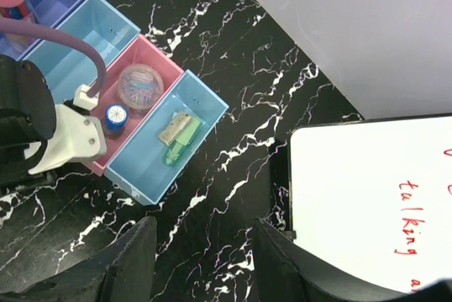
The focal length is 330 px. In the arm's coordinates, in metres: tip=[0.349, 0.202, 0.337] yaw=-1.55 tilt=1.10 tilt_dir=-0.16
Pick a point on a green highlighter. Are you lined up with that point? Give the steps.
Green highlighter: pixel (186, 137)
Where the gripper would land if lowered vertically: (128, 242)
Error right in the image ≈ 0.075 m
Error up in the image ≈ 0.149 m
Image right, in the arm's axes = (cos(yaw), sin(yaw)) = (cos(-1.55), sin(-1.55)) = (0.021, -1.000)
Image up, in the arm's axes = (-sin(yaw), cos(yaw)) = (1.000, 0.021)
Move = error right * image right + error up * image up = 0.075 * (0.021, -1.000) + 0.149 * (1.000, 0.021) = (0.151, -0.072) m
Target = tip + move = (0.349, 0.202) + (0.151, -0.072) = (0.500, 0.130) m
Length of the move = sqrt(0.151^2 + (-0.072)^2) = 0.167 m
Lined up (within 0.02 m)? 0.167 >= 0.02, so no
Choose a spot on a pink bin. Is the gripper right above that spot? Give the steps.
Pink bin: pixel (141, 51)
Where the gripper would land if lowered vertically: (128, 242)
Error right in the image ≈ 0.000 m
Error up in the image ≈ 0.247 m
Image right, in the arm's axes = (cos(yaw), sin(yaw)) = (cos(-1.55), sin(-1.55)) = (0.021, -1.000)
Image up, in the arm's axes = (-sin(yaw), cos(yaw)) = (1.000, 0.021)
Move = error right * image right + error up * image up = 0.000 * (0.021, -1.000) + 0.247 * (1.000, 0.021) = (0.247, 0.005) m
Target = tip + move = (0.349, 0.202) + (0.247, 0.005) = (0.596, 0.207) m
Length of the move = sqrt(0.247^2 + 0.005^2) = 0.247 m
Lined up (within 0.02 m)? 0.247 >= 0.02, so no
